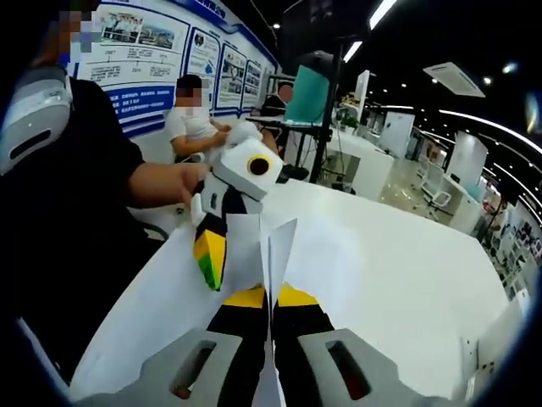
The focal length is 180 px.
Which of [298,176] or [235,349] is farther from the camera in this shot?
[298,176]

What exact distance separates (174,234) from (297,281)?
21.1cm

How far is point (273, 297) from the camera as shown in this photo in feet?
0.286

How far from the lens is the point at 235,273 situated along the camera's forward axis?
0.734 feet

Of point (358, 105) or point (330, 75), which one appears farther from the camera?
point (358, 105)

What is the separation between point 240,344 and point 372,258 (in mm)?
313

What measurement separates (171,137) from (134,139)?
50.0 centimetres

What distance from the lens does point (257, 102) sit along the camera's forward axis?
385.1 centimetres

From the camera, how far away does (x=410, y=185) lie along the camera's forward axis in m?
3.439

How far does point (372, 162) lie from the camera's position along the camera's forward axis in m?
1.626

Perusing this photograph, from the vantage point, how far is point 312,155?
1642 mm

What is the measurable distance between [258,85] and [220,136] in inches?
130.74

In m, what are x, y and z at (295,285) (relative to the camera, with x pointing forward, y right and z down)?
(0.226, 0.034, 0.109)

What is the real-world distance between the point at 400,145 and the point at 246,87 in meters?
2.951

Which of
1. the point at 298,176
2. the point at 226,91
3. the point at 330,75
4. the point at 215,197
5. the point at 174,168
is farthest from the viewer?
the point at 226,91

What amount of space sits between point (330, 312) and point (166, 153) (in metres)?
1.968

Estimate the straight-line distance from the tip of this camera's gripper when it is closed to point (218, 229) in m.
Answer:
0.078

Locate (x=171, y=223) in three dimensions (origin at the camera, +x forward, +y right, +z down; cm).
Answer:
(42.7, -26.5, 4.6)

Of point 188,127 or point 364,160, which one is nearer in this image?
point 188,127

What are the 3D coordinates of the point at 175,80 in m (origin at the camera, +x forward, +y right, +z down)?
(1.275, -0.949, -1.269)

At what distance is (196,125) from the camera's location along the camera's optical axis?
1155 millimetres

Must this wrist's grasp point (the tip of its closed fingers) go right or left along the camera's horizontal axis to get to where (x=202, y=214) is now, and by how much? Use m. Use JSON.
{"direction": "left", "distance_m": 0.077}

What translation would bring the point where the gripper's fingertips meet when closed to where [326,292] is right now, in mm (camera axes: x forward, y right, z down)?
(91, 67, 65)

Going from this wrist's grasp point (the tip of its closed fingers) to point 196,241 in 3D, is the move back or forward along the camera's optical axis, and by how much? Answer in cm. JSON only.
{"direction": "forward", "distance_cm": 3.0}

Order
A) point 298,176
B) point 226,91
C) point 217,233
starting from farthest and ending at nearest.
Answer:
point 226,91 → point 298,176 → point 217,233

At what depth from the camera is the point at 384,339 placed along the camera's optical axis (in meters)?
0.150

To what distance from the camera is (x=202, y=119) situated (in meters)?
1.207
